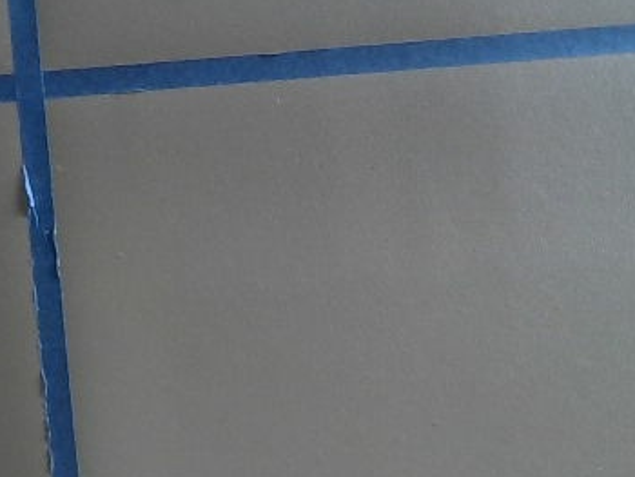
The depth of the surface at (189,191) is 0.310 m.
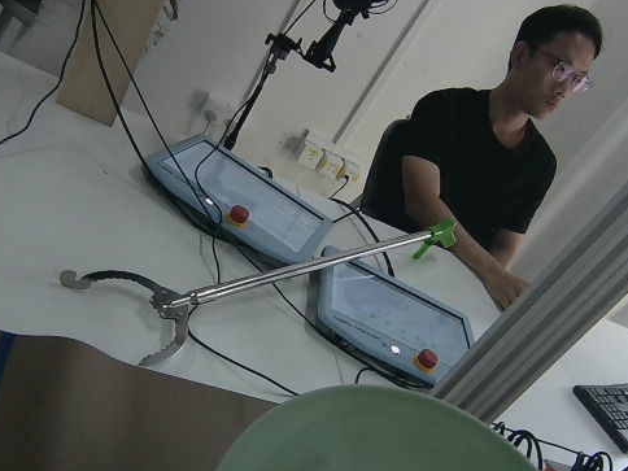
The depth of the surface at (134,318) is 0.707 m.
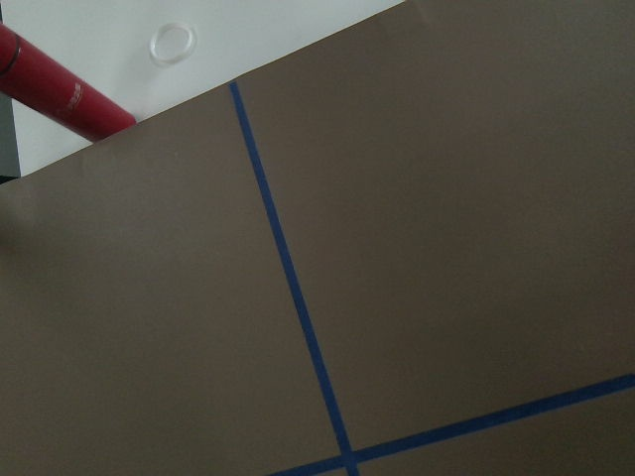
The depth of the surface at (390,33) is 0.461 m.
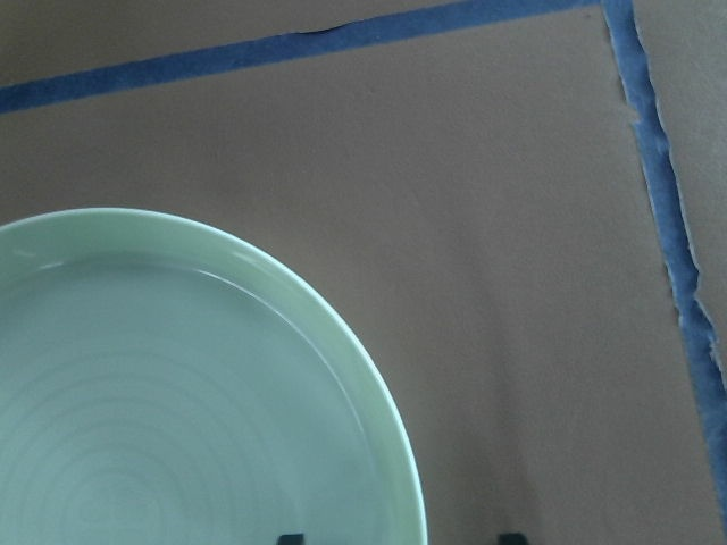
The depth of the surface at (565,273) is 0.159 m.
